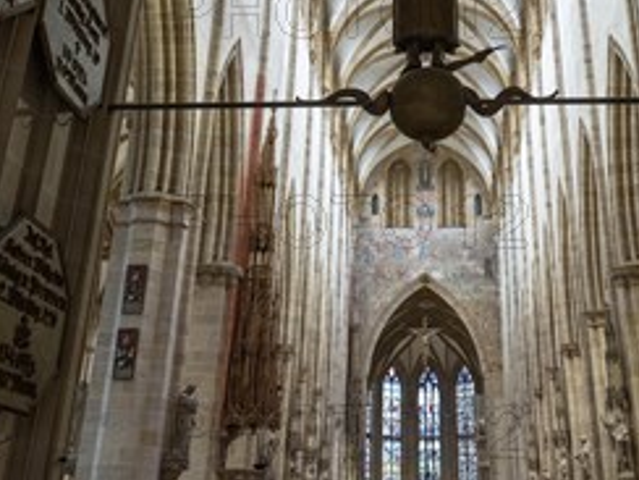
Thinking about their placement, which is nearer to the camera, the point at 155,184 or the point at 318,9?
the point at 155,184

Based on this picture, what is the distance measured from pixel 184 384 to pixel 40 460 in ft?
33.5

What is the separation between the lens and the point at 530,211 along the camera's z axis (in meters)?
28.5

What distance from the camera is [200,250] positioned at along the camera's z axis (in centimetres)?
1581

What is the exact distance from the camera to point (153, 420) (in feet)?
43.0

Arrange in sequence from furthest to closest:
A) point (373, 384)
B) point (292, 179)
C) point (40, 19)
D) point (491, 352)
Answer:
point (373, 384)
point (491, 352)
point (292, 179)
point (40, 19)

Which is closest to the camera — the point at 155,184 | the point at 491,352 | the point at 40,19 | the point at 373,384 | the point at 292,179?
the point at 40,19

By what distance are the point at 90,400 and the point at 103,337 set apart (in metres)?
0.89

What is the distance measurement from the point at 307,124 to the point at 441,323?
19.3 metres

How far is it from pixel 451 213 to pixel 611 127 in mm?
24879

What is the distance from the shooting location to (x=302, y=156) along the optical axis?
26.2 m

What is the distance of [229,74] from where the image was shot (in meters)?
15.8

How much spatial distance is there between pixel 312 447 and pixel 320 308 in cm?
460

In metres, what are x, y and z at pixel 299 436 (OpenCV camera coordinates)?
(-0.46, 5.72, 26.56)

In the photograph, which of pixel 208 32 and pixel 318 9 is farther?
pixel 318 9

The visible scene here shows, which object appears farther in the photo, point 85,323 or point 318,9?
point 318,9

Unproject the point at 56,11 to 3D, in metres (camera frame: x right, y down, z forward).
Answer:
(-1.50, -1.32, 5.09)

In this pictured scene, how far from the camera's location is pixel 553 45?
21620 mm

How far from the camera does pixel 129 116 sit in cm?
1490

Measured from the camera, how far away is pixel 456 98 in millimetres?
3719

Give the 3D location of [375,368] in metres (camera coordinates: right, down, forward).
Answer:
(3.16, 6.75, 47.13)

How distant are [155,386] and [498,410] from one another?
2780cm

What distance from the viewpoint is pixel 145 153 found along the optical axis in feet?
45.2
